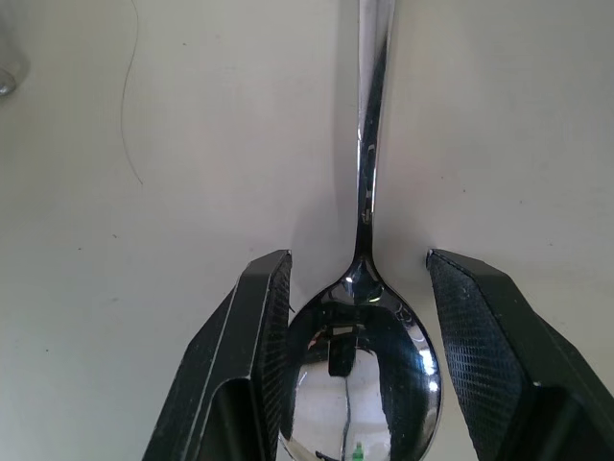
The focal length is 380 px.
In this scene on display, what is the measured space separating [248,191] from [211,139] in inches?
0.70

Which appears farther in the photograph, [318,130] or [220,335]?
[318,130]

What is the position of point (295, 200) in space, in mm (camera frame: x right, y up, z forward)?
(-2, 8, 103)

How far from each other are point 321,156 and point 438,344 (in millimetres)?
60

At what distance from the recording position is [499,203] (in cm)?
9.6

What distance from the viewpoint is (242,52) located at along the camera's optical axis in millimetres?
101

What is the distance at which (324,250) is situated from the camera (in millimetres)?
103

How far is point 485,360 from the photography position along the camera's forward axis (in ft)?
0.232

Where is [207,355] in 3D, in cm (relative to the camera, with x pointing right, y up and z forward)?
(-1.6, -2.1, 6.4)

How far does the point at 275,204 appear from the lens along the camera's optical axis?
10.3cm

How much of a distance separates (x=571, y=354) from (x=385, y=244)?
4.8 centimetres

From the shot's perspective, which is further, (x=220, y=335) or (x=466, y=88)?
(x=466, y=88)

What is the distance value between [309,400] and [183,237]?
5.6cm

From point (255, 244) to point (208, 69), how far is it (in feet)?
0.161

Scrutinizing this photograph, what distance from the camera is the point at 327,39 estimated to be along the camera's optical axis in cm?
9.7

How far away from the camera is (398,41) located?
3.63 inches

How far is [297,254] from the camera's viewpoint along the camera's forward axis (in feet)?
0.339

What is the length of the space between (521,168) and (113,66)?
114 millimetres

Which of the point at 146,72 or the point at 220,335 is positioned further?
the point at 146,72

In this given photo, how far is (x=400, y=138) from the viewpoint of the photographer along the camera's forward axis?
9.7 cm

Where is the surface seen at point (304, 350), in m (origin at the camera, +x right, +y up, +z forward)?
(0.000, -0.031, 0.099)
